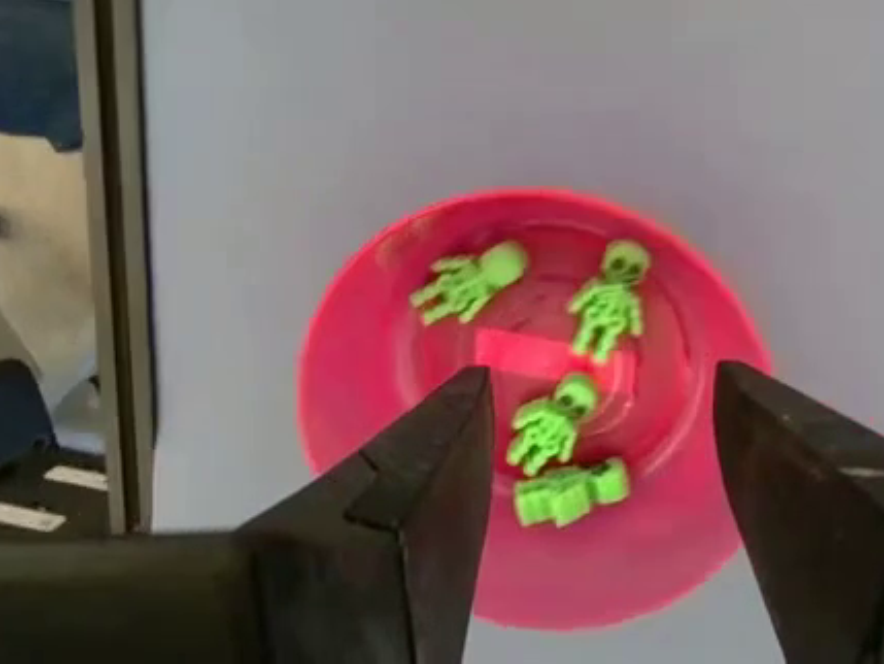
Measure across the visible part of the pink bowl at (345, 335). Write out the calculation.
Physical size ≈ 11.6 cm
Edges: (368, 244), (730, 556)
Apparent size = √((730 − 368)² + (556 − 244)²) = 478 px
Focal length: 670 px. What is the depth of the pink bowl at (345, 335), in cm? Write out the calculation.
Depth = focal length × physical size ÷ apparent size = 670 × 11.6 ÷ 478 = 16.3 cm
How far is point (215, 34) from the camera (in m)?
0.192
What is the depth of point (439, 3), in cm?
18.1
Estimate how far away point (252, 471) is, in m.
0.232
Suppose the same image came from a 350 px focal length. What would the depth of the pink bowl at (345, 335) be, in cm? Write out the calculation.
Depth = focal length × physical size ÷ apparent size = 350 × 11.6 ÷ 478 = 8.5 cm
